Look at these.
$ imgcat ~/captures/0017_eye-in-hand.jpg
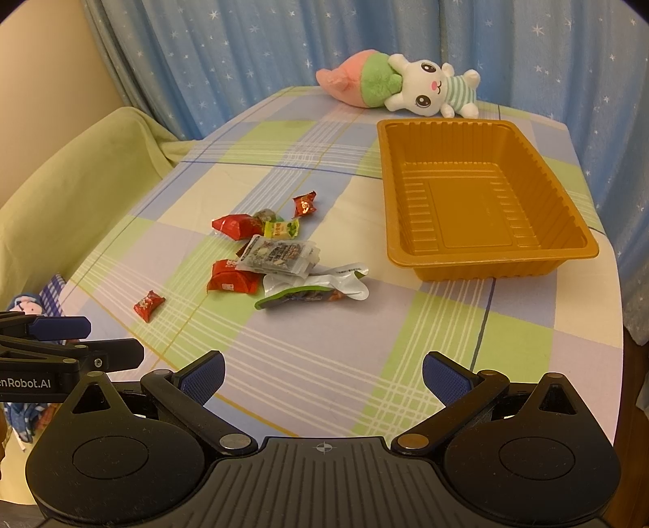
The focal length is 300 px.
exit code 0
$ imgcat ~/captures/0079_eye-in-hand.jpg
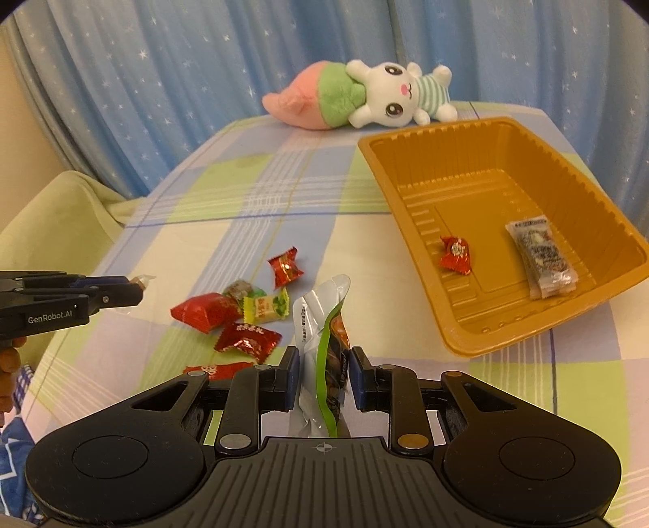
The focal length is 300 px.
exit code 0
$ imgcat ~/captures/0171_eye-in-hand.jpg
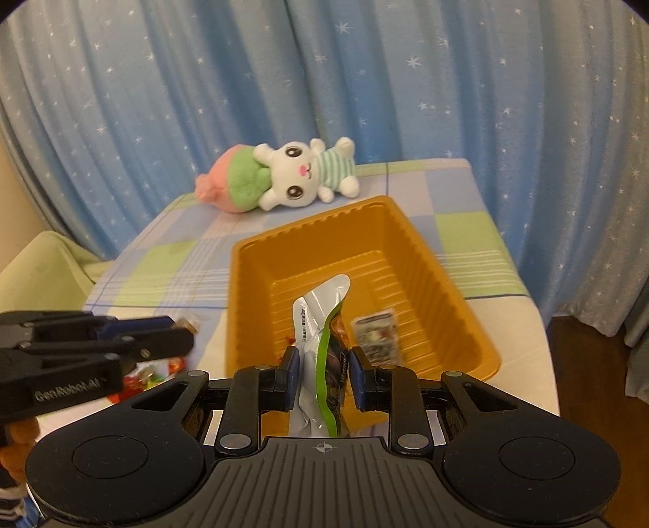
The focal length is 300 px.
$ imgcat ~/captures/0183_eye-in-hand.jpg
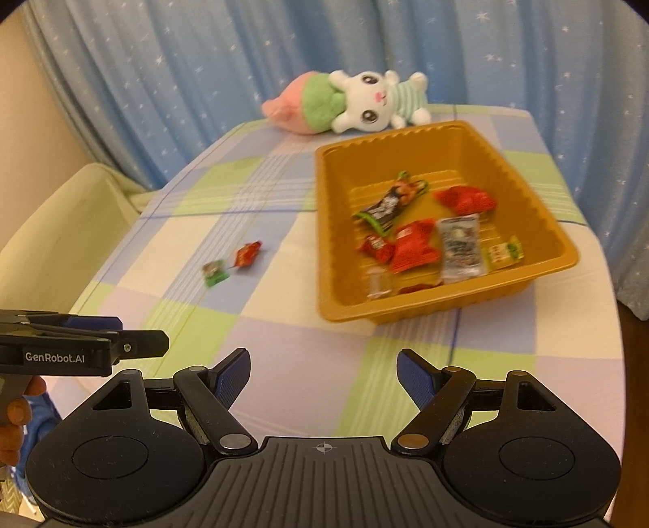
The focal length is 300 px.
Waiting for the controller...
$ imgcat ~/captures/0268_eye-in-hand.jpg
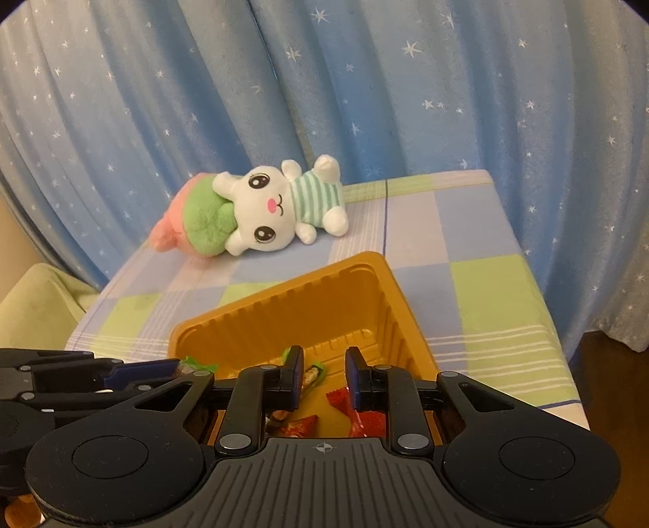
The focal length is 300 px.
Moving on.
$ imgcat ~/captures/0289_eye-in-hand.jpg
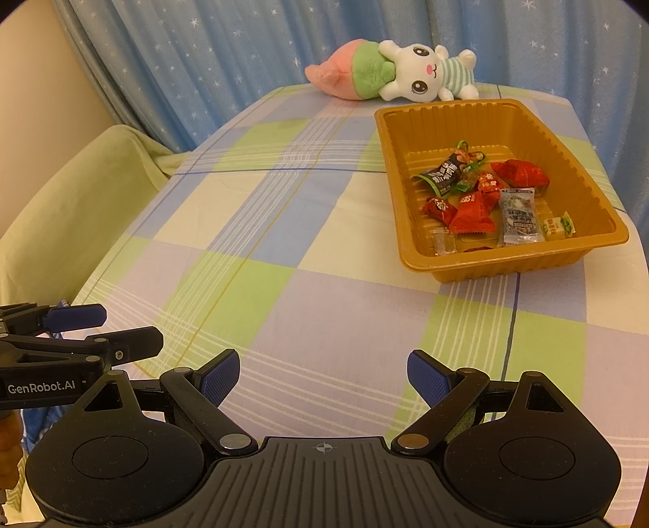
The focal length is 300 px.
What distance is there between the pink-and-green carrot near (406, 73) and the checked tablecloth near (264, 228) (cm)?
About 38.6 centimetres
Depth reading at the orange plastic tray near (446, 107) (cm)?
About 33.2 centimetres
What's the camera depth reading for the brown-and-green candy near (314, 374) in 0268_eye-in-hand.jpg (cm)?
About 25.4 centimetres
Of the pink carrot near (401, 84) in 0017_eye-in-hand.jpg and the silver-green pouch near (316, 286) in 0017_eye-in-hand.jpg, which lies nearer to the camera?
The silver-green pouch
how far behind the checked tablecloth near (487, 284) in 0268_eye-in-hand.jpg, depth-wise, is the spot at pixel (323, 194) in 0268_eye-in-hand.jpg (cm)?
About 13.3 centimetres
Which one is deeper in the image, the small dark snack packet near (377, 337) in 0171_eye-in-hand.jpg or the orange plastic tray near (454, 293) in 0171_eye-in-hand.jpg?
The small dark snack packet
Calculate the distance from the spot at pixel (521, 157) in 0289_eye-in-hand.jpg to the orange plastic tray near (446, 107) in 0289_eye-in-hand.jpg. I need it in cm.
About 12.0 centimetres
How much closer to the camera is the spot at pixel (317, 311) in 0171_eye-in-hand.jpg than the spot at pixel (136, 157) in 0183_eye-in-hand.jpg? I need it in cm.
100.5 centimetres
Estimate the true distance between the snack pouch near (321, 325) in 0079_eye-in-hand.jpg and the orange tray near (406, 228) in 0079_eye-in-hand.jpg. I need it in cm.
About 12.1 centimetres
